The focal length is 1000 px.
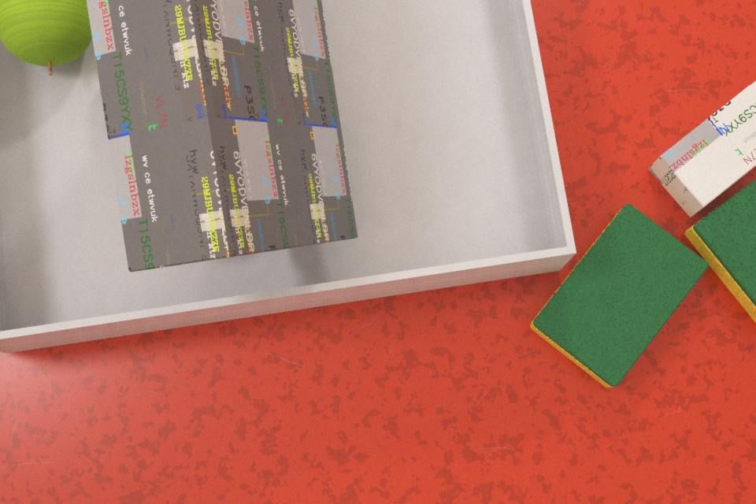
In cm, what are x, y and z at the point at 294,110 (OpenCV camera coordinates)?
(-5.1, -8.7, 62.0)

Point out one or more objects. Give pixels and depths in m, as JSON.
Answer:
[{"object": "sponge", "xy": [619, 296], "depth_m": 0.685}]

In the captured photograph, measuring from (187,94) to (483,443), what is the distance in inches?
12.71

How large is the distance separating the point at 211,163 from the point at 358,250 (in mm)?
207

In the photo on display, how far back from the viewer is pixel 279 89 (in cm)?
60.5

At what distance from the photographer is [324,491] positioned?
69.4cm

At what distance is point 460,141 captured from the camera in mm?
730

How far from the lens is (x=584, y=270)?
0.69 m

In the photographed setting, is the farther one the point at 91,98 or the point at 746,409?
the point at 91,98

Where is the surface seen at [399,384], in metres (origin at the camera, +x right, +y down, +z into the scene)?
(0.015, 0.093, 0.704)

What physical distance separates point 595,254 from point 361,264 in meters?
0.17

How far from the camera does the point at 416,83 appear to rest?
29.07 inches

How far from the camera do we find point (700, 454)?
0.69 m

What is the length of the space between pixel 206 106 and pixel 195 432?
10.65 inches

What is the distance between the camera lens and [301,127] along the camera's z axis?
624mm

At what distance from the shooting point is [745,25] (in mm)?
740

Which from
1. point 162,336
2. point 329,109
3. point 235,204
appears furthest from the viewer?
point 162,336

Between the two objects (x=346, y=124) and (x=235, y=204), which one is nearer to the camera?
(x=235, y=204)
